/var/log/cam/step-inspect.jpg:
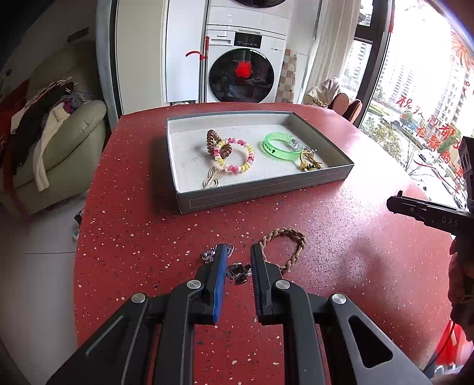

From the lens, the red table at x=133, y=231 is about 187 mm away.
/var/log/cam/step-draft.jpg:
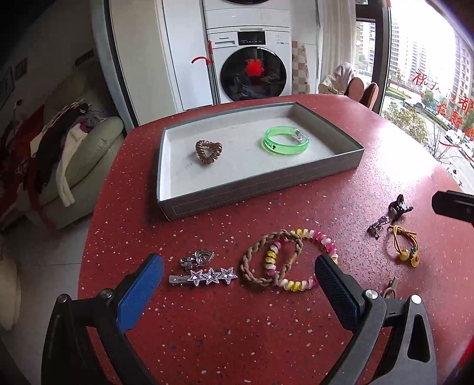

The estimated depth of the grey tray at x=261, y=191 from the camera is 216 mm.
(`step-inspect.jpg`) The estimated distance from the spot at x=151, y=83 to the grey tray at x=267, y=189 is 979 mm.
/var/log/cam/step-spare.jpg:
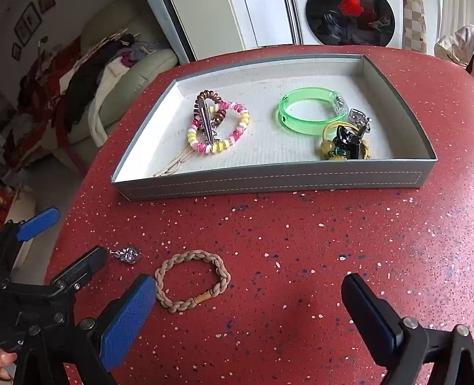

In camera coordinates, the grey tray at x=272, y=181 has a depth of 166 mm.
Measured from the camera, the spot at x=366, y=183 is 151 mm away.
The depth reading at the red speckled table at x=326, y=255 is 138 mm.
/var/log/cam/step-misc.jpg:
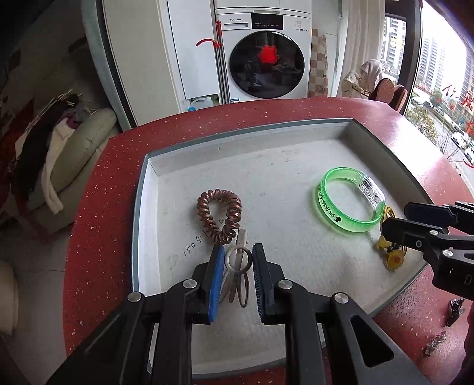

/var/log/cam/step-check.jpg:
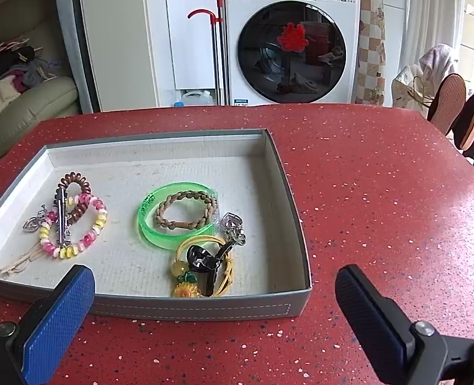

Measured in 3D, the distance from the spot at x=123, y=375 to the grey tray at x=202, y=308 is 72 mm.
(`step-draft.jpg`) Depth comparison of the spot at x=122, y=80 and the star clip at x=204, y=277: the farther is the spot at x=122, y=80.
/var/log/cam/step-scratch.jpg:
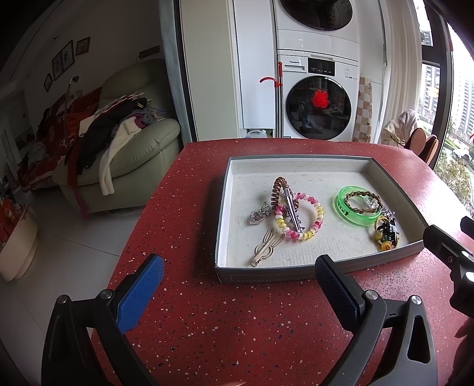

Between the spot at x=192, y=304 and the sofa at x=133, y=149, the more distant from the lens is the sofa at x=133, y=149.
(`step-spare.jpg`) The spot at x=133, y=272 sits 174 mm from the camera.
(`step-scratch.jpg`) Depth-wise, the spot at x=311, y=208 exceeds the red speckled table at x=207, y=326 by 102 mm.
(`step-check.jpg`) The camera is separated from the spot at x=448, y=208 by 261 mm.
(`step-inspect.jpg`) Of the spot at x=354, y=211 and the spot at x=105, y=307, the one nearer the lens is the spot at x=105, y=307.
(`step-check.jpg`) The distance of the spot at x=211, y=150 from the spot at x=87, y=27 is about 923 mm.
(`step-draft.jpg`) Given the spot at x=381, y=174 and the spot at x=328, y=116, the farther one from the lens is the spot at x=328, y=116.
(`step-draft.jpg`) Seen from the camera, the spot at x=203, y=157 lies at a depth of 266 mm.
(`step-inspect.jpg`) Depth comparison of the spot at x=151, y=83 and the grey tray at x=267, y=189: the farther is the spot at x=151, y=83.
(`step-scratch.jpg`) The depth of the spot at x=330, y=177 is 300 mm.
